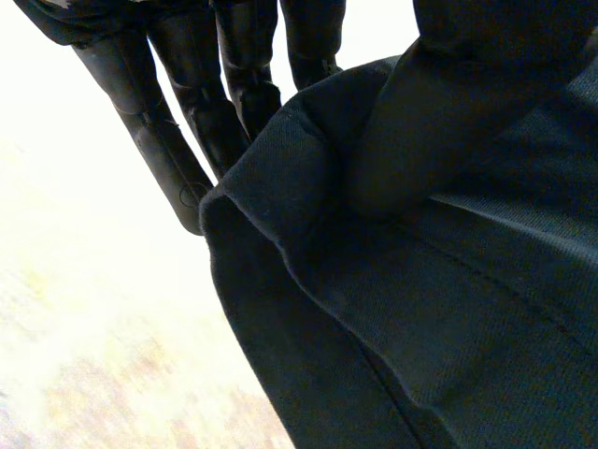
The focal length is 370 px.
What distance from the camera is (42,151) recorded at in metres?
0.59

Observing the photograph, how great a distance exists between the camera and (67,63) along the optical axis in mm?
634

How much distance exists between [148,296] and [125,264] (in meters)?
0.06

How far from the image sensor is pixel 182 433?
0.54 m

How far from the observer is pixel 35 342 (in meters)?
0.52

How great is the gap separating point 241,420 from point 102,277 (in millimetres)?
306

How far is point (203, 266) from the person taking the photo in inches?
23.69

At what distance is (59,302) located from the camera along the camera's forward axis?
540 millimetres

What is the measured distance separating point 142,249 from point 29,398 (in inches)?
9.81

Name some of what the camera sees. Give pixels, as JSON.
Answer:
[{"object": "hem", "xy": [420, 318]}]

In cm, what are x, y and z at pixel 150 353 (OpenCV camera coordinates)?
(-22.6, 19.0, 55.2)

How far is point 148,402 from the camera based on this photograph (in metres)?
0.53

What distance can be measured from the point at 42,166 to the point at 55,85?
0.15 meters

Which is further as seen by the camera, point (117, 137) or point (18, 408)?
point (117, 137)

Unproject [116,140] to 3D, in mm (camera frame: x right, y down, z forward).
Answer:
(-312, -148, 619)

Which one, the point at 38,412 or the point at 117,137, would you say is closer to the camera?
the point at 38,412

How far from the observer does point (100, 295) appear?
0.56m
